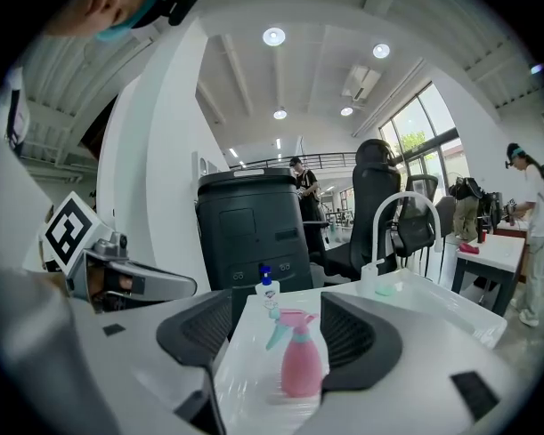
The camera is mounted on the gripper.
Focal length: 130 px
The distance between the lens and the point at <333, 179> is 5.6 m.
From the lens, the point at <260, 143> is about 5.5 m away.
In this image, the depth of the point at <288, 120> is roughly 5.1 m.
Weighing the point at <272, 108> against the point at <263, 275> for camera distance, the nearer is the point at <263, 275>.
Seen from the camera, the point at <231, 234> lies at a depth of 0.6 m.
